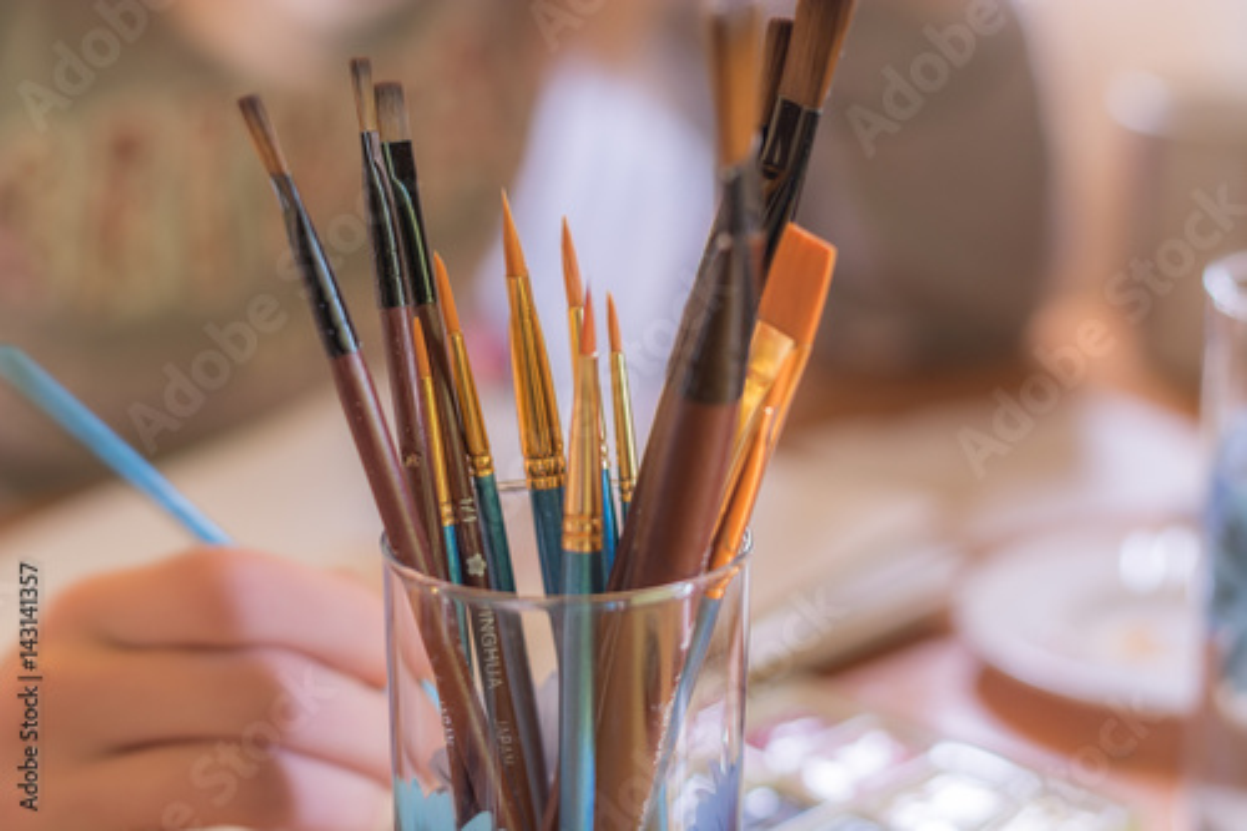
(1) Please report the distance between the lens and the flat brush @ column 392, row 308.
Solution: 50.4 cm
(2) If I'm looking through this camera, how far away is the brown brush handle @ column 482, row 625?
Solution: 50.5 cm
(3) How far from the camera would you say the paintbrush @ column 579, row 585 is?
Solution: 49.8 cm
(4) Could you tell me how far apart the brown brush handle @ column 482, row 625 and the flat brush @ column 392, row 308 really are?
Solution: 7.1 cm
